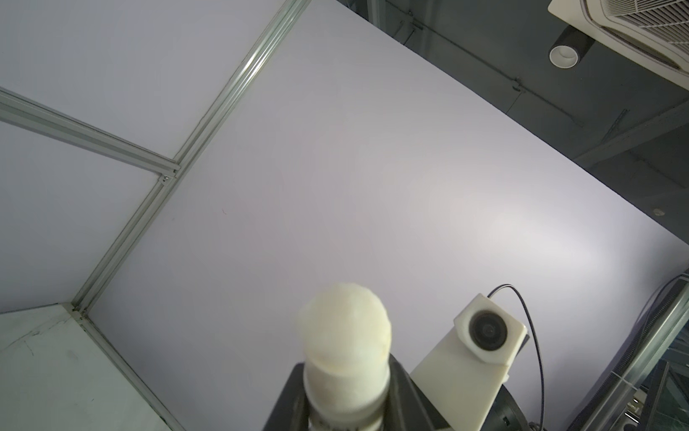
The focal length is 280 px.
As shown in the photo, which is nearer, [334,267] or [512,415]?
[512,415]

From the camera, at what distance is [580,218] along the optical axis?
57.9 cm

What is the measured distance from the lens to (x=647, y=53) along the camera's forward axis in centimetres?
138.9

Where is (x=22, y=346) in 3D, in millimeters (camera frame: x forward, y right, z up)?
(540, -606, -231)

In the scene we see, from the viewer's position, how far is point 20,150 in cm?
45.6

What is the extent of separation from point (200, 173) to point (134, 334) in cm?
40.6

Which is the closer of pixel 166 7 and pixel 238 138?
pixel 166 7

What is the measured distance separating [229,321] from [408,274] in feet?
1.42

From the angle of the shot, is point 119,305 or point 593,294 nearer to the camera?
point 593,294

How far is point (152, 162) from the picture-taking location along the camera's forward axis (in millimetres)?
657

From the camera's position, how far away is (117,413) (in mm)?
553

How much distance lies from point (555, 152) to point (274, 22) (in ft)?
2.34

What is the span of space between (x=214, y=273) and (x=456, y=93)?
69.2cm

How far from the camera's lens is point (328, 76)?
2.290 ft

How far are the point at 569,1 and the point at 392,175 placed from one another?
1.67 meters

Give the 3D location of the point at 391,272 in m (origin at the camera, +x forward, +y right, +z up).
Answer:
(0.627, 0.104, -0.119)

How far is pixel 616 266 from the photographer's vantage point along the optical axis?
1.840 ft

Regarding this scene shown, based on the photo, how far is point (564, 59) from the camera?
1677 mm

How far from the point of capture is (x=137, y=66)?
0.52m

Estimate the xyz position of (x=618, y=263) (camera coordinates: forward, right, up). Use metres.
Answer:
(0.561, 0.556, -0.092)

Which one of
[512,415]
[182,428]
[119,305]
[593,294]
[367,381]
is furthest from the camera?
[119,305]

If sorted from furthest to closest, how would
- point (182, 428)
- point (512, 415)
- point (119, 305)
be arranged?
1. point (119, 305)
2. point (182, 428)
3. point (512, 415)

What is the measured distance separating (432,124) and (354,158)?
0.19 metres
